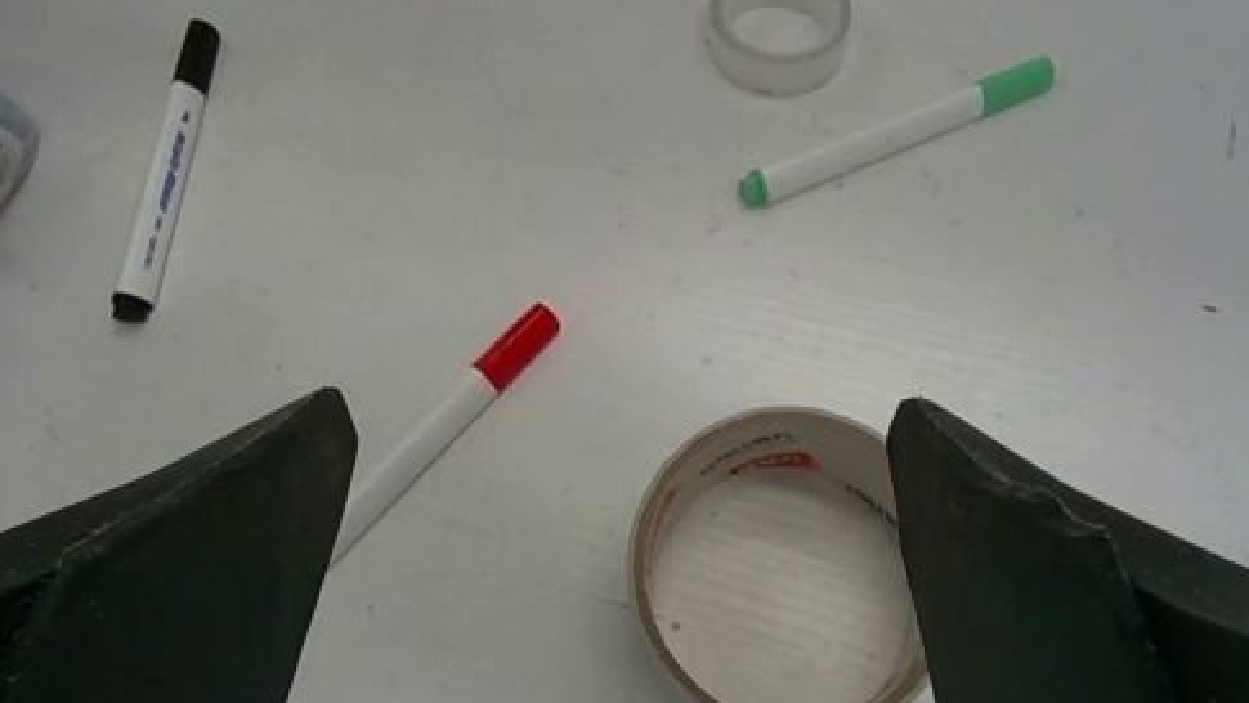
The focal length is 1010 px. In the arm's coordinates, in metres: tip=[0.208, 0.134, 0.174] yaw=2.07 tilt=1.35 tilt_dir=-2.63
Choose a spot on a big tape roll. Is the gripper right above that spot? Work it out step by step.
Big tape roll: at (784, 575)
Going straight down, the gripper lands at: (665, 613)
Error right in the picture ≈ 0.035 m
Error up in the picture ≈ 0.012 m
Picture right, in the arm's axes = (cos(yaw), sin(yaw)) = (cos(2.07), sin(2.07)) = (-0.479, 0.878)
Picture up, in the arm's axes = (-sin(yaw), cos(yaw)) = (-0.878, -0.479)
Move = error right × picture right + error up × picture up = 0.035 × (-0.479, 0.878) + 0.012 × (-0.878, -0.479) = (-0.027, 0.025) m
New position = tip + move = (0.208, 0.134) + (-0.027, 0.025) = (0.181, 0.159) m
Length of the move = √((-0.027)² + 0.025²) = 0.037 m
Lined up (within 0.02 m)? 0.037 ≥ 0.02, so no
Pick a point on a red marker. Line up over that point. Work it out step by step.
Red marker: at (441, 423)
Going straight down, the gripper lands at: (665, 613)
Error right in the picture ≈ -0.070 m
Error up in the picture ≈ 0.057 m
Picture right, in the arm's axes = (cos(yaw), sin(yaw)) = (cos(2.07), sin(2.07)) = (-0.479, 0.878)
Picture up, in the arm's axes = (-sin(yaw), cos(yaw)) = (-0.878, -0.479)
Move = error right × picture right + error up × picture up = -0.070 × (-0.479, 0.878) + 0.057 × (-0.878, -0.479) = (-0.017, -0.089) m
New position = tip + move = (0.208, 0.134) + (-0.017, -0.089) = (0.191, 0.045) m
Length of the move = √((-0.017)² + (-0.089)²) = 0.091 m
Already lined up (within 0.02 m)? 0.091 ≥ 0.02, so no
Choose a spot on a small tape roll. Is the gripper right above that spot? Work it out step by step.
Small tape roll: at (779, 29)
Going straight down, the gripper lands at: (665, 613)
Error right in the picture ≈ 0.042 m
Error up in the picture ≈ 0.214 m
Picture right, in the arm's axes = (cos(yaw), sin(yaw)) = (cos(2.07), sin(2.07)) = (-0.479, 0.878)
Picture up, in the arm's axes = (-sin(yaw), cos(yaw)) = (-0.878, -0.479)
Move = error right × picture right + error up × picture up = 0.042 × (-0.479, 0.878) + 0.214 × (-0.878, -0.479) = (-0.208, -0.066) m
New position = tip + move = (0.208, 0.134) + (-0.208, -0.066) = (0.000, 0.068) m
Length of the move = √((-0.208)² + (-0.066)²) = 0.218 m
Lined up (within 0.02 m)? 0.218 ≥ 0.02, so no
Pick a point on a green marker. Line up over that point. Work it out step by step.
Green marker: at (897, 130)
Going straight down, the gripper lands at: (665, 613)
Error right in the picture ≈ 0.081 m
Error up in the picture ≈ 0.164 m
Picture right, in the arm's axes = (cos(yaw), sin(yaw)) = (cos(2.07), sin(2.07)) = (-0.479, 0.878)
Picture up, in the arm's axes = (-sin(yaw), cos(yaw)) = (-0.878, -0.479)
Move = error right × picture right + error up × picture up = 0.081 × (-0.479, 0.878) + 0.164 × (-0.878, -0.479) = (-0.183, -0.007) m
New position = tip + move = (0.208, 0.134) + (-0.183, -0.007) = (0.025, 0.127) m
Length of the move = √((-0.183)² + (-0.007)²) = 0.183 m
Already lined up (within 0.02 m)? 0.183 ≥ 0.02, so no
